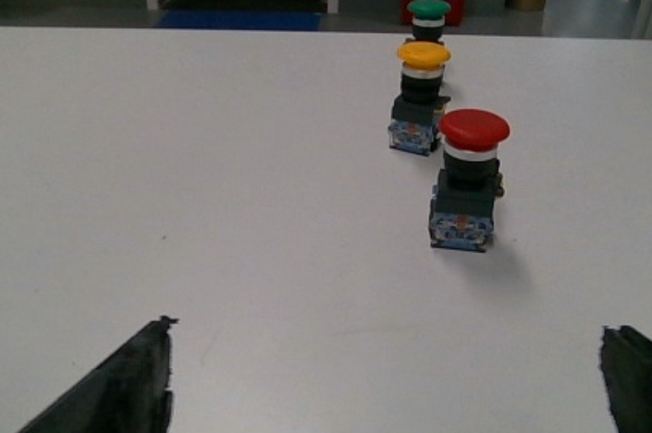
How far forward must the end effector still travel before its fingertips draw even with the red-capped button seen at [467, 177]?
22.5 cm
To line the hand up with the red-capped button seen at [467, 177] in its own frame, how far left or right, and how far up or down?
right by 6.8 cm, then down by 9.0 cm
